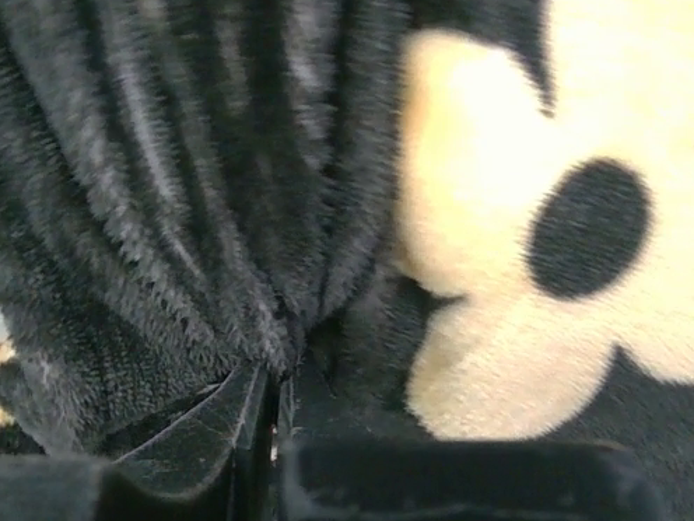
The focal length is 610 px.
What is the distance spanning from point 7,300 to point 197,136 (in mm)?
58

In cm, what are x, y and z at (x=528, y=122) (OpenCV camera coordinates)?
(3.7, -2.8, 12.7)

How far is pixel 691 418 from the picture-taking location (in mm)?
149

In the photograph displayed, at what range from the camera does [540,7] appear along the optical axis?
0.405ft

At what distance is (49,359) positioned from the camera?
0.440 feet

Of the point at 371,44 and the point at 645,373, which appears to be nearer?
the point at 371,44

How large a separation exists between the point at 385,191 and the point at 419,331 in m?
0.03

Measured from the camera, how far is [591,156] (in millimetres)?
129

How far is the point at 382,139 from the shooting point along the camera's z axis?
0.13m

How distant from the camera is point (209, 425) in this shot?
0.295ft

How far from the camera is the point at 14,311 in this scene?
0.432 ft

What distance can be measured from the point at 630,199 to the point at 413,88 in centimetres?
5.2

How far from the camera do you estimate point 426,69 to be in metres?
0.13

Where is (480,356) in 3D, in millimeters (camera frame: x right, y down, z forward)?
(30, 22, 139)

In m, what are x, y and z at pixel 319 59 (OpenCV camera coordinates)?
(-0.006, -0.040, 0.123)

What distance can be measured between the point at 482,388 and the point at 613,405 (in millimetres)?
33

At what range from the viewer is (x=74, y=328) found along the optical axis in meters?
0.14

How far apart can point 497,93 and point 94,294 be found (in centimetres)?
9.8

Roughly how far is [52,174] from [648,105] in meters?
0.13
